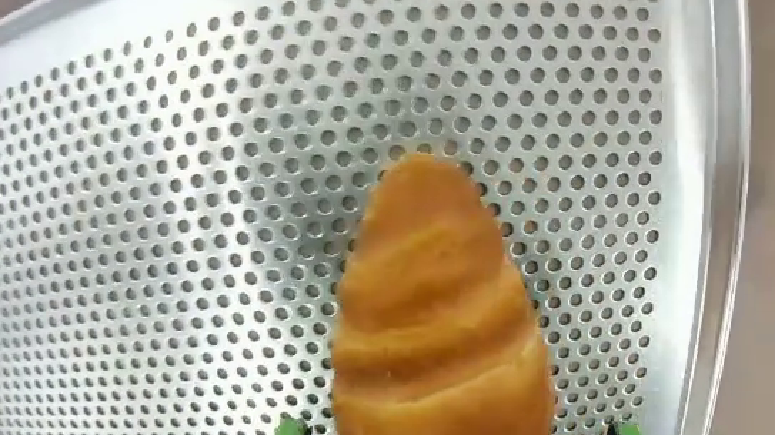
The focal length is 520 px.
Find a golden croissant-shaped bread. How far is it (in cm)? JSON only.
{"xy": [440, 364], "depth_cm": 13.4}
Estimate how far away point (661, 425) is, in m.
0.20
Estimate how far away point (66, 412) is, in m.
0.17
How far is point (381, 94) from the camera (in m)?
0.15
